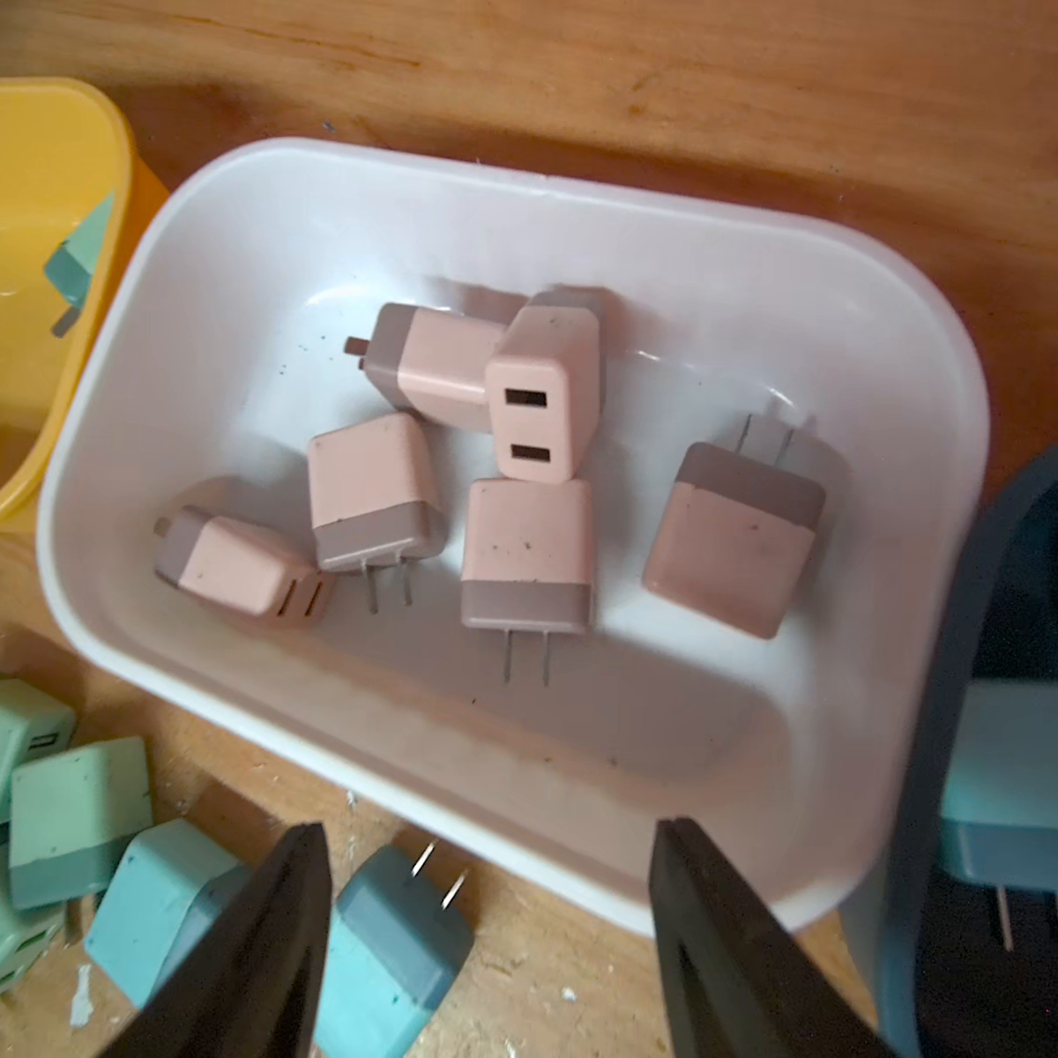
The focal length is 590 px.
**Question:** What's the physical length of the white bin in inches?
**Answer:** ~9.6 in

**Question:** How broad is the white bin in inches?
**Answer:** ~6.3 in

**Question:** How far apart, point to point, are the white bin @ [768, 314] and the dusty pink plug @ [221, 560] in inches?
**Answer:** ~7.2 in

